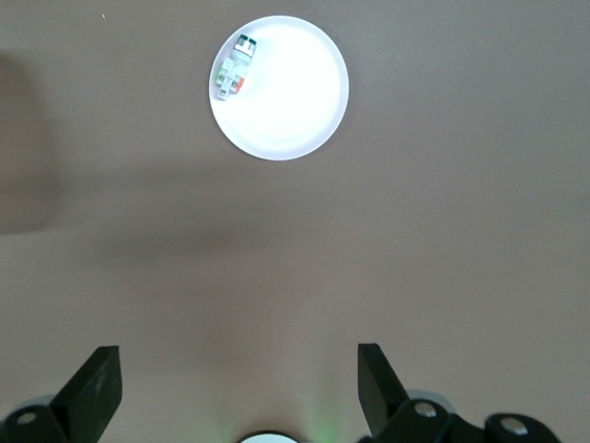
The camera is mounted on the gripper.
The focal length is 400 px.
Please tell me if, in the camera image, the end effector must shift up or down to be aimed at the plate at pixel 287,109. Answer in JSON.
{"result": "up"}
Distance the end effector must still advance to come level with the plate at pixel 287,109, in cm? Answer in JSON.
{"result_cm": 40.8}
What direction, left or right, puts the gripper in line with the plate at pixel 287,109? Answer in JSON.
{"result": "right"}
